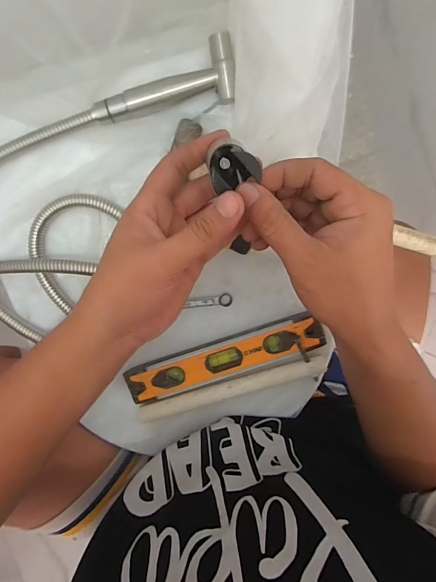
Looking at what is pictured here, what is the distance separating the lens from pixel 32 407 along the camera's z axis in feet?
0.83

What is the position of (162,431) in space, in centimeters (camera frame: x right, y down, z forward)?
(-6.4, 16.3, 41.0)

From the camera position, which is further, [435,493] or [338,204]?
[435,493]

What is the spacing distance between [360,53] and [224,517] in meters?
0.82

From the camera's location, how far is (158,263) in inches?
8.56

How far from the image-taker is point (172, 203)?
0.26 meters

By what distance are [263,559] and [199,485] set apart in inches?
3.70

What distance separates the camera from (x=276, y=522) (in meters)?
0.28

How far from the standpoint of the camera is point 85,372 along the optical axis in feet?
0.81

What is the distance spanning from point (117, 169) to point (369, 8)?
2.048 ft

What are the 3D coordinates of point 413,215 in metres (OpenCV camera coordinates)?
(0.375, -0.145, 0.678)

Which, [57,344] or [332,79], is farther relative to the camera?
[332,79]

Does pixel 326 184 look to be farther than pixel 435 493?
No

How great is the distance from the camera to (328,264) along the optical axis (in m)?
0.22

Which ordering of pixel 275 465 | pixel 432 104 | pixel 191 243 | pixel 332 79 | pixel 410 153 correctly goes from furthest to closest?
1. pixel 410 153
2. pixel 432 104
3. pixel 275 465
4. pixel 332 79
5. pixel 191 243

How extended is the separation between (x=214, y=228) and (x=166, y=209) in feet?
0.16

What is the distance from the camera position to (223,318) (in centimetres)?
39.1

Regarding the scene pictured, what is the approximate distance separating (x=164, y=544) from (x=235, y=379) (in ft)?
0.53

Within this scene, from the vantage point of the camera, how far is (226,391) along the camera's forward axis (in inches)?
15.10

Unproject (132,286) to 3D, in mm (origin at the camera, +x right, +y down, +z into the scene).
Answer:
(-53, -3, 220)

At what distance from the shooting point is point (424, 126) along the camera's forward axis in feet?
1.93

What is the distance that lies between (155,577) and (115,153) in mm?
346

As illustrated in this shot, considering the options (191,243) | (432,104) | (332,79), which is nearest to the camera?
(191,243)
